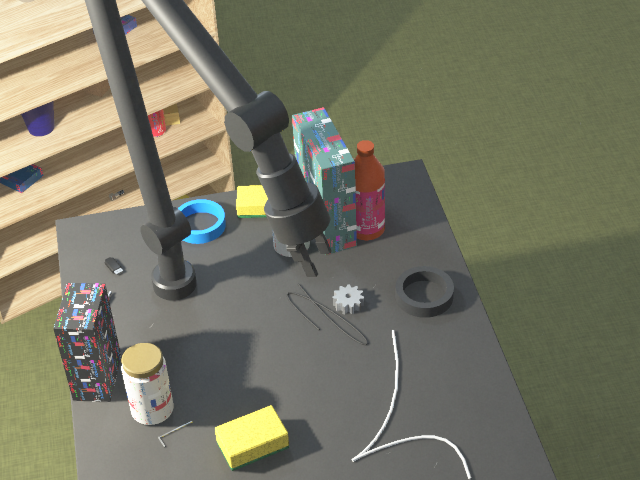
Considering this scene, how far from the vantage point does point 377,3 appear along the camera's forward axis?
4179mm

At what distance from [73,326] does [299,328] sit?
40.7cm

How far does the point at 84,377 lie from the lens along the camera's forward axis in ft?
6.600

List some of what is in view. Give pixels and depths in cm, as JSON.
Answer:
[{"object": "gear", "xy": [348, 299], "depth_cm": 217.0}, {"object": "sponge", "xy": [252, 438], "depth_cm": 194.0}]

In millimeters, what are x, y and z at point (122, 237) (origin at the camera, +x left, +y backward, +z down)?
(365, -2332, -5)

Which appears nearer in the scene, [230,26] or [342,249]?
[342,249]

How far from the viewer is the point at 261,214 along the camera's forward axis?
2.350m

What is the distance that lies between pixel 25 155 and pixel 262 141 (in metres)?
1.451

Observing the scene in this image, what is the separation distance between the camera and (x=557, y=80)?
384.0cm

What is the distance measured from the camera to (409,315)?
2164 millimetres

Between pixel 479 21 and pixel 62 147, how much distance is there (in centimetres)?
164.5

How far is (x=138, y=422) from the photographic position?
6.624 feet

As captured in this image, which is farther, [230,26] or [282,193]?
[230,26]

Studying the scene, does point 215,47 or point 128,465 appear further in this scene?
point 128,465

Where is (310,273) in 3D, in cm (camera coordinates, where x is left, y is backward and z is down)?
(1.3, -178.3, 4.7)

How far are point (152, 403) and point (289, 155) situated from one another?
506 mm

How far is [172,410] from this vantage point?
202.5 cm

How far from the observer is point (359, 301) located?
2.166m
